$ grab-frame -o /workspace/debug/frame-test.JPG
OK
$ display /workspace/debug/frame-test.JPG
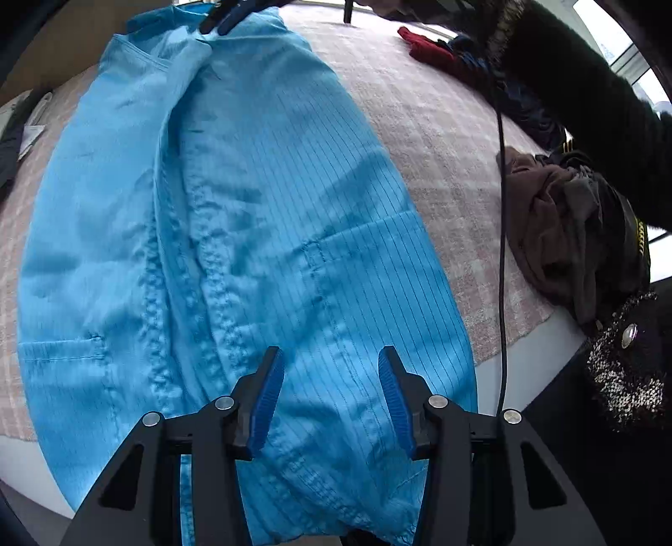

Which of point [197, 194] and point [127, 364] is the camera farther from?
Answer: Point [197, 194].
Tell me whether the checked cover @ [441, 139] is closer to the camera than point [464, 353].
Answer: No.
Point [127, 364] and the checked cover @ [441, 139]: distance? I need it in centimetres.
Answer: 30.4 cm.
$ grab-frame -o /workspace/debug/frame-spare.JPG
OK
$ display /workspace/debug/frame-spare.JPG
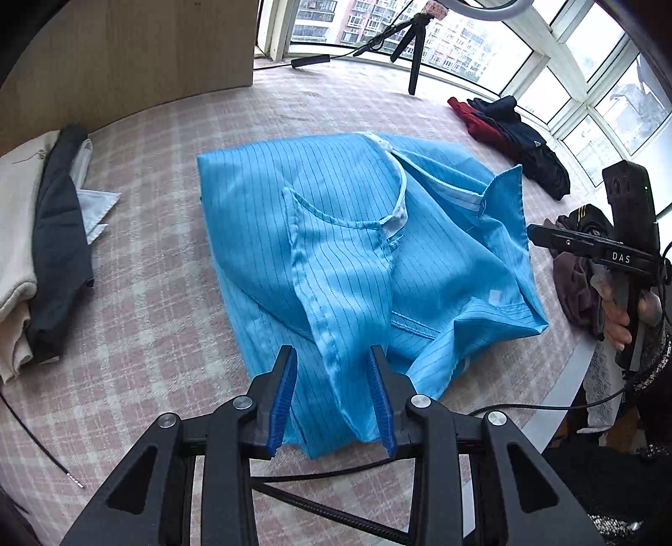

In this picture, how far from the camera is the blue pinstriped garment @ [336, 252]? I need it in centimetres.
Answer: 14.2 cm.
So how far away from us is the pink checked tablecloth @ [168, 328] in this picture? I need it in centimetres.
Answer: 15.7 cm.
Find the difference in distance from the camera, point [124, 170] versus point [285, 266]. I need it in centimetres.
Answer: 5.0 cm.
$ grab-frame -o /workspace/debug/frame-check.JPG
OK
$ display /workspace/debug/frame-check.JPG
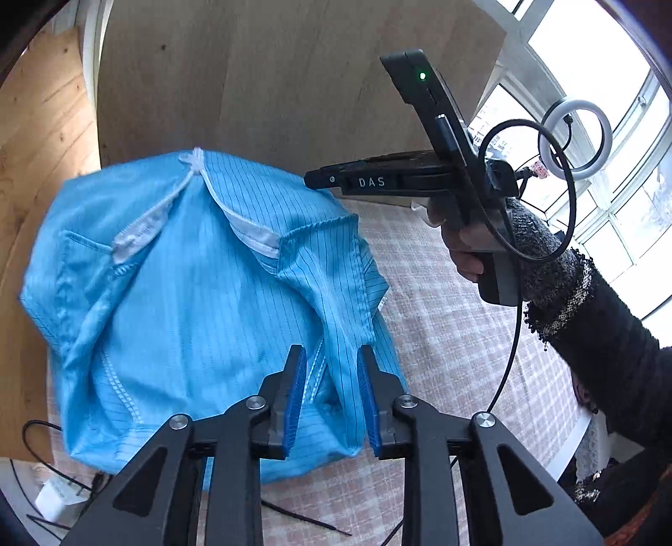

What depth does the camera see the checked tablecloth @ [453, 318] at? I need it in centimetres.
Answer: 35.3 cm.
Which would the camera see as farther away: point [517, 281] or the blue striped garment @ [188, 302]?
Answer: Point [517, 281].
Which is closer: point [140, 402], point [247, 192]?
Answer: Point [140, 402].
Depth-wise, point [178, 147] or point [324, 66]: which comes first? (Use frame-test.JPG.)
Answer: Point [178, 147].
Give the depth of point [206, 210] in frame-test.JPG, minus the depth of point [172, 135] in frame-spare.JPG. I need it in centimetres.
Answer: -8.2 cm.
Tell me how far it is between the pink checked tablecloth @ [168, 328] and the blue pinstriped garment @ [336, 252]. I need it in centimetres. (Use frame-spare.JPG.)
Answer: 13.0 cm.
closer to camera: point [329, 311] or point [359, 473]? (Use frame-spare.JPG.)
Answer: Point [329, 311].
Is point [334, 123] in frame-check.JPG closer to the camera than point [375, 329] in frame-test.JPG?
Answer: No.
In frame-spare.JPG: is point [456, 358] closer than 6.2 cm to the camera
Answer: No.
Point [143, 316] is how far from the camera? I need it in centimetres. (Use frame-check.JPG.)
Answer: 13.0 cm.
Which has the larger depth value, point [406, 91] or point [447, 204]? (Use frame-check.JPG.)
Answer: Point [447, 204].
